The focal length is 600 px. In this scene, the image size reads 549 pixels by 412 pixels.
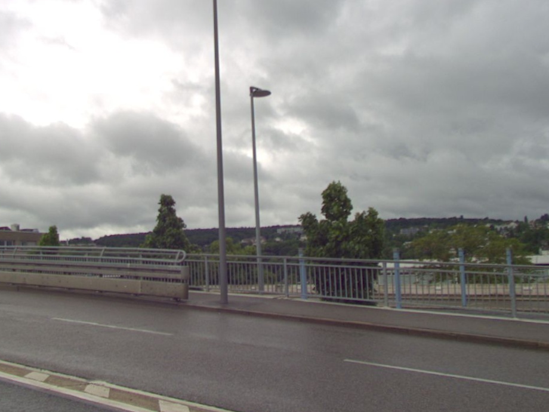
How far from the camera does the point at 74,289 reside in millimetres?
15671

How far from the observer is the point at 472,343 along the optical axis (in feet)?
33.5

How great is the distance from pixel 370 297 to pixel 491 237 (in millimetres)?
53267

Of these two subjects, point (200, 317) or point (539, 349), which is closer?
point (539, 349)

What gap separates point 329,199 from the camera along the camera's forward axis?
1556 centimetres

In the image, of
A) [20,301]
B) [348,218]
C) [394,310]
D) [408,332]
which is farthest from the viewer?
[348,218]

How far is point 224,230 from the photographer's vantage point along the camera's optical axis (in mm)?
13598

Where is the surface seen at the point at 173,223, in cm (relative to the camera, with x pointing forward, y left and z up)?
(1799, 309, -50)

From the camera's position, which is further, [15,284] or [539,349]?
[15,284]

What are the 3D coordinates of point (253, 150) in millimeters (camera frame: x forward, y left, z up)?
(17257, 622, 1548)

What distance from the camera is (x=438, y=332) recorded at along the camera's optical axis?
1054 cm

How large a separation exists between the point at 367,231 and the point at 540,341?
17.9ft

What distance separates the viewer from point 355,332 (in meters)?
10.9

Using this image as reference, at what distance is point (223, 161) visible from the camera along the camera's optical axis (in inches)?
544

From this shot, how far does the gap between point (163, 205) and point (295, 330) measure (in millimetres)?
8973

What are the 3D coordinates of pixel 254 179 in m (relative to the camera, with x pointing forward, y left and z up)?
(17.20, 0.61, 0.73)

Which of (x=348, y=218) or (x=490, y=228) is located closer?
(x=348, y=218)

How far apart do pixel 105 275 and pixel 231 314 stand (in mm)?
4264

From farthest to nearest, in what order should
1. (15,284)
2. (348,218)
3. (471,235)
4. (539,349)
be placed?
(471,235) → (15,284) → (348,218) → (539,349)

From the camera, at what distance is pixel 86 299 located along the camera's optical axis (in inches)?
587

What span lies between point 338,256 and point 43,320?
7.16 metres

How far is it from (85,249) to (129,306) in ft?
10.3

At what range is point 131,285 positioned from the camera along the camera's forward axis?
14.5m
